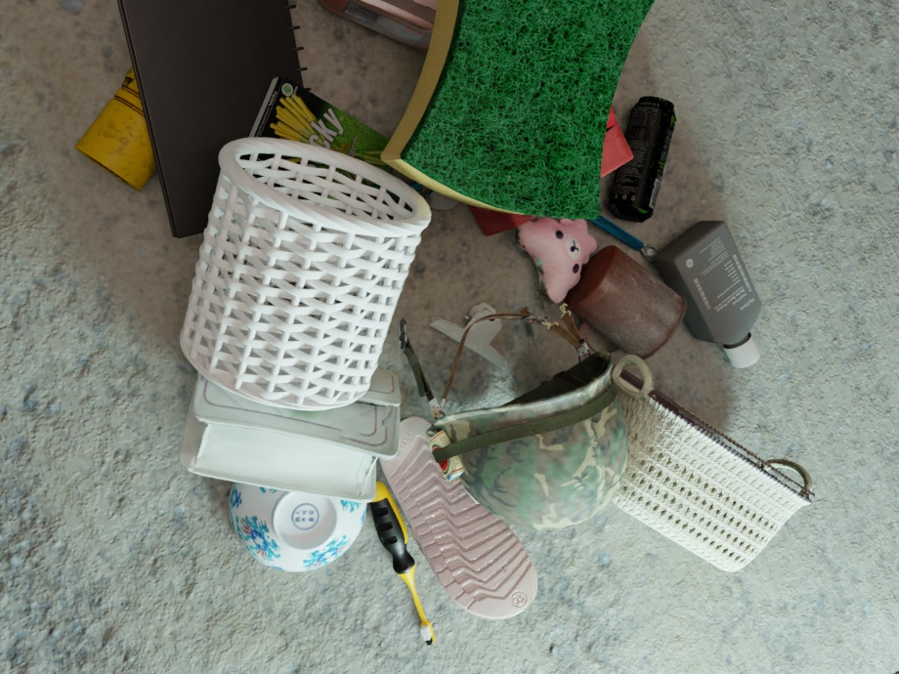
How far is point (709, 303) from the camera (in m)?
1.03
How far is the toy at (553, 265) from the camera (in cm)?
99.9
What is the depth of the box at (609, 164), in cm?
94.7
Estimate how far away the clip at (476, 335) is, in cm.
98.5
